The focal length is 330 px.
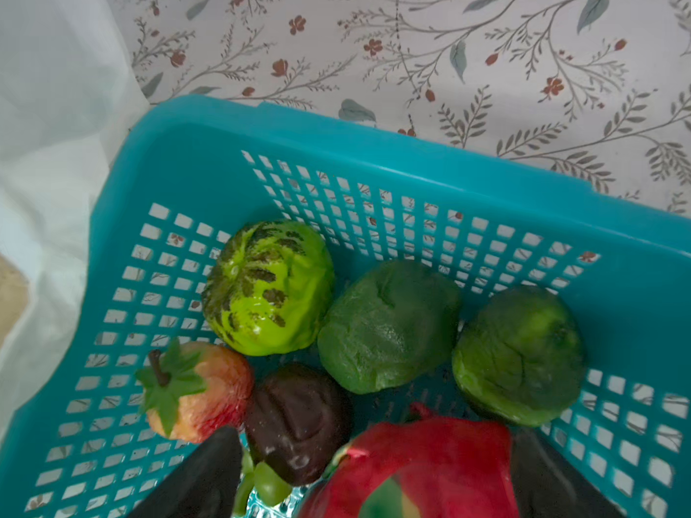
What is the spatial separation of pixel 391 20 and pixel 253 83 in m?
0.13

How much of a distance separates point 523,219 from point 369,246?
0.10 meters

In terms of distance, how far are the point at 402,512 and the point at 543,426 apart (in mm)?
111

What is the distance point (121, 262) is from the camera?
0.563ft

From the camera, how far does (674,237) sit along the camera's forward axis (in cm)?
10.0

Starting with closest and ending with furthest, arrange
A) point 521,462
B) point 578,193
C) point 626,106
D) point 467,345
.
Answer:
point 521,462
point 578,193
point 467,345
point 626,106

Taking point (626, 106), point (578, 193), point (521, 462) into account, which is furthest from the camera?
point (626, 106)

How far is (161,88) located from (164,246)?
21.1cm

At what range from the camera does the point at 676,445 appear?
0.10m

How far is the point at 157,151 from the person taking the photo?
0.17 metres

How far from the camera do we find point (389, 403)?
0.689ft

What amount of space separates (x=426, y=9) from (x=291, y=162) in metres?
0.20

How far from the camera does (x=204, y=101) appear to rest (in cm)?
16.2

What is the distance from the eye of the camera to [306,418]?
17.3 cm

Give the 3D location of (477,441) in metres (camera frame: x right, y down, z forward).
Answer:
(0.059, 0.075, 0.140)

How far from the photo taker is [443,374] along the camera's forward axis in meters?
0.21

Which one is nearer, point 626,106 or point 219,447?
point 219,447

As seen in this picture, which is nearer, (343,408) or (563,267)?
(563,267)

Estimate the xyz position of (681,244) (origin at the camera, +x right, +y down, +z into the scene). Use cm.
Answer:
(11.1, -0.5, 9.9)

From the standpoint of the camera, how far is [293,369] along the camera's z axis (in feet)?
0.63

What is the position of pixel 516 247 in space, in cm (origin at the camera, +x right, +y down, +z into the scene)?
(7.4, -0.4, 13.6)

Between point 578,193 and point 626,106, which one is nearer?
point 578,193

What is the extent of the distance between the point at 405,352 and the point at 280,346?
0.07 m
